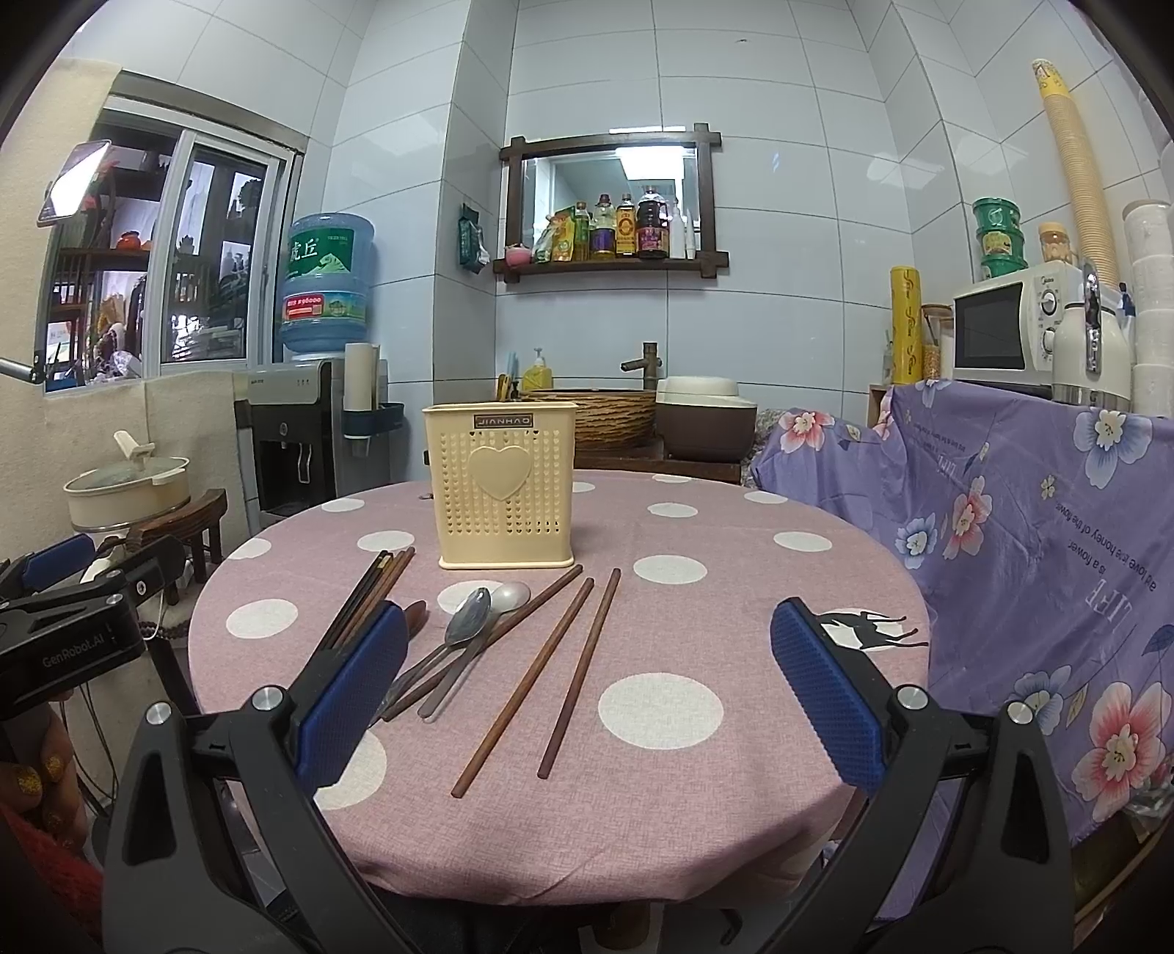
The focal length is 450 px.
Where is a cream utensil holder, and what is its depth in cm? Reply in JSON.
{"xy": [503, 461], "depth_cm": 40.3}
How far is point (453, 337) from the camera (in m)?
1.242
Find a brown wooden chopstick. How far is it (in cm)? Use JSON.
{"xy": [515, 617], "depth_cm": 32.8}
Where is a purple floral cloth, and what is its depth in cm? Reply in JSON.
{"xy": [976, 508], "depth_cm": 59.2}
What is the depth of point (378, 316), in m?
1.160
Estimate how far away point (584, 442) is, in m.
1.091
